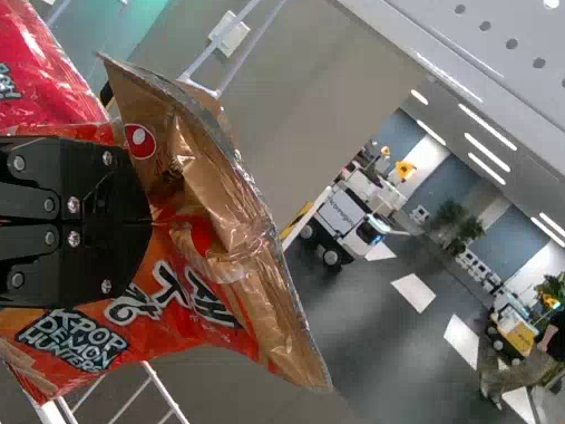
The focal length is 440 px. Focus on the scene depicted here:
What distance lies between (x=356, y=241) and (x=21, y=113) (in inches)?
154.90

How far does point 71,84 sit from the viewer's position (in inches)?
12.87

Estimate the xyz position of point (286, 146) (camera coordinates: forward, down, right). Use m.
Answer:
(1.537, -0.227, 0.016)

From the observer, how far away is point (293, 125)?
1.46 meters

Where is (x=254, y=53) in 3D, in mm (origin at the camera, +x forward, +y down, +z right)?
(1435, -516, -90)

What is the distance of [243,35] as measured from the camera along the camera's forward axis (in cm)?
146.4

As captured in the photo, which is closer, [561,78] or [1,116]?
[561,78]

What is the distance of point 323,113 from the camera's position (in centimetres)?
154.0

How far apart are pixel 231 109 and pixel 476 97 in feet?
4.30

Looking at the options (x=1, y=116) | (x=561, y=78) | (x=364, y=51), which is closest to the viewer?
(x=561, y=78)

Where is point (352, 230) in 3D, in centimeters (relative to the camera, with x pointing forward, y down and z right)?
(411.8, 17.4, 66.1)

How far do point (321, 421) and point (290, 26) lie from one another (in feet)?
3.71

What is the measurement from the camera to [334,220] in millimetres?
4188

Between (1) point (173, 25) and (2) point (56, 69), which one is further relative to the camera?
(1) point (173, 25)

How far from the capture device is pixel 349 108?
164.4 cm

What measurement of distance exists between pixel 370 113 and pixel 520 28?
5.379ft

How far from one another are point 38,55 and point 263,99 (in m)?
1.12

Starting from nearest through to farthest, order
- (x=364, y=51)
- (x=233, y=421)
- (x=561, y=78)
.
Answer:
(x=561, y=78) → (x=233, y=421) → (x=364, y=51)

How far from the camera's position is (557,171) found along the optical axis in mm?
196

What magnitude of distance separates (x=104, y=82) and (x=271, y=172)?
768mm

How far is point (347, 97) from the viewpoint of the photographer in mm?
1575

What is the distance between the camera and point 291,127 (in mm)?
1461

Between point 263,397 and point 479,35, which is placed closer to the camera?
point 479,35
